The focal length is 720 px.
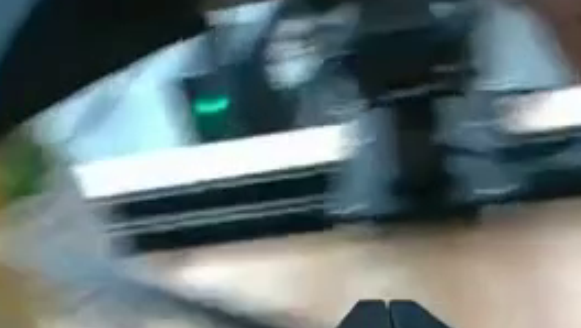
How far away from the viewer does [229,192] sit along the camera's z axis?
613 millimetres

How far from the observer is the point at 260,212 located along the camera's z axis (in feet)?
1.874

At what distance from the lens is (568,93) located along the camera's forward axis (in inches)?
24.91

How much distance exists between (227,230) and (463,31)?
241mm

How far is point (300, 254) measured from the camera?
532 mm

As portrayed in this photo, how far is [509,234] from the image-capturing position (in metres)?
0.487

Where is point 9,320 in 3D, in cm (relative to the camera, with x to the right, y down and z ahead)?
(-4.2, 2.4, 10.8)

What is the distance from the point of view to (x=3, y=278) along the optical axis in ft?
0.359

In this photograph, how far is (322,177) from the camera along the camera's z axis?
59.7 centimetres

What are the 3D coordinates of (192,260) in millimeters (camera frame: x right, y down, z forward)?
(-76, 76, 562)

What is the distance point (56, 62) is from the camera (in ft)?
0.657

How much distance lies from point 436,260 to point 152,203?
0.879 feet

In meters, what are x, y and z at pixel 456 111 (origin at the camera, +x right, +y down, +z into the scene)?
(0.125, -0.039, 0.533)

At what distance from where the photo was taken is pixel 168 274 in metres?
0.553

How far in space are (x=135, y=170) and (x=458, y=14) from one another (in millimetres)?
373

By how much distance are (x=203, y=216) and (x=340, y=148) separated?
0.138 meters
